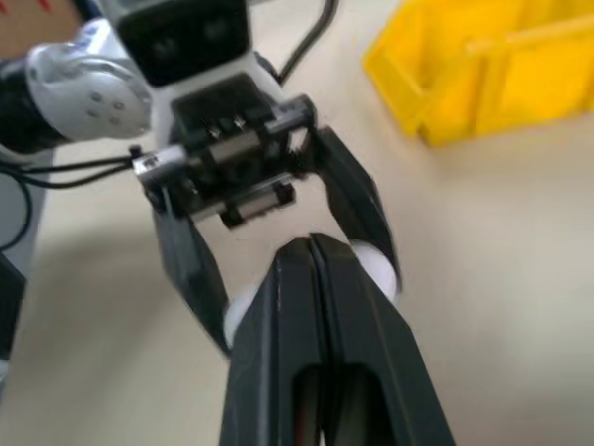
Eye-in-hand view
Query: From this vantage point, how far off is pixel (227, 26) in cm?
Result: approx. 13.3 cm
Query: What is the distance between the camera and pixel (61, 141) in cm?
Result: approx. 24.2 cm
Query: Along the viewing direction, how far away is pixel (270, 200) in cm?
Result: approx. 16.6 cm
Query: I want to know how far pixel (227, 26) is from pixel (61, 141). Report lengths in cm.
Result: approx. 17.1 cm
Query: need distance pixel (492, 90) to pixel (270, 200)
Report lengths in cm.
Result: approx. 20.9 cm
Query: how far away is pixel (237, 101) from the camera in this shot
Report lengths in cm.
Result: approx. 14.6 cm
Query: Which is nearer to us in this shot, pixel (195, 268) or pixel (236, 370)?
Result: pixel (236, 370)
